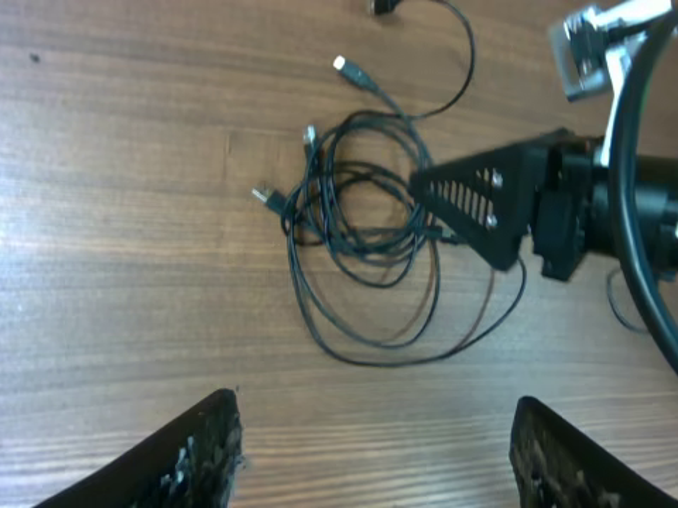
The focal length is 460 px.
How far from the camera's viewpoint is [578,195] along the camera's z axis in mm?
201

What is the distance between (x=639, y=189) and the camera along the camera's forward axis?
19.9 centimetres

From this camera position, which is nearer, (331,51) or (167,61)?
(167,61)

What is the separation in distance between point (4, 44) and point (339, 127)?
227 millimetres

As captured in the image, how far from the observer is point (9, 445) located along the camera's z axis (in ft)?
1.021

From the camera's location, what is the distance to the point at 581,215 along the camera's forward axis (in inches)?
8.11

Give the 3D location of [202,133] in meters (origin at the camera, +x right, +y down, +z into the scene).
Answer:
(-0.100, -0.089, 0.349)

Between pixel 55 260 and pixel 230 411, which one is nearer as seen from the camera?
pixel 230 411

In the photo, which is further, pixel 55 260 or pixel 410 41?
pixel 410 41

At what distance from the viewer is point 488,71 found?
0.420 meters

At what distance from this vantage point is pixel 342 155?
378 millimetres

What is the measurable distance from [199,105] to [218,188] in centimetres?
6.3

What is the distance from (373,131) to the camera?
1.268 feet

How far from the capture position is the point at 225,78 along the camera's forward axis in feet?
1.164

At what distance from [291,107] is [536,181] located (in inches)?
8.70

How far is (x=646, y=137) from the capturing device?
0.475 m

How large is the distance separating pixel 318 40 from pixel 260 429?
0.312 metres

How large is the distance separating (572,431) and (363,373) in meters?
0.313

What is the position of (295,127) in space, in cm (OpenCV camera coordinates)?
(-3.3, -10.0, 36.9)

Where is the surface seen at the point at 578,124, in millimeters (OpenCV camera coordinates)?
(247, -133, 449)

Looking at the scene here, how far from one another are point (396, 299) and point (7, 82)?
0.312 meters

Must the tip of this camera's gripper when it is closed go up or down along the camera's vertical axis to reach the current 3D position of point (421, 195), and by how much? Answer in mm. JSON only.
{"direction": "up", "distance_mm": 68}

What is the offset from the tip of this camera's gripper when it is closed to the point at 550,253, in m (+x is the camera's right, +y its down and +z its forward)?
(0.093, -0.034, 0.117)

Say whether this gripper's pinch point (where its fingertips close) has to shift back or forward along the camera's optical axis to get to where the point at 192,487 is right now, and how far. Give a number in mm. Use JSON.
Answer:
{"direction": "back", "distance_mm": 17}

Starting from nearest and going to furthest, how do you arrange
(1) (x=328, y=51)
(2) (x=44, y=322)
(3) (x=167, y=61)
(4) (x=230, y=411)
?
(4) (x=230, y=411) < (2) (x=44, y=322) < (3) (x=167, y=61) < (1) (x=328, y=51)

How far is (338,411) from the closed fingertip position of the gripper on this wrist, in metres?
0.291

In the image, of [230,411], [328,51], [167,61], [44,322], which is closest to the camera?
[230,411]
